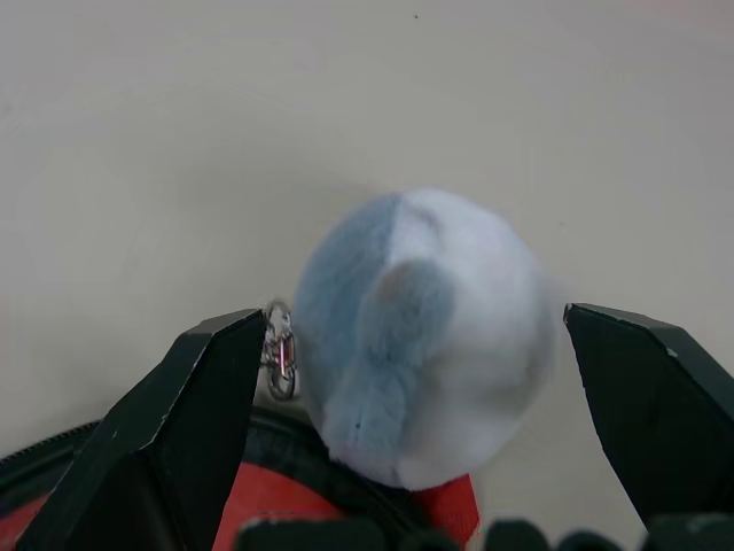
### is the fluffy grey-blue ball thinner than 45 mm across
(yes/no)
No.

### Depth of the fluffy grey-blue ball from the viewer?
79 mm.

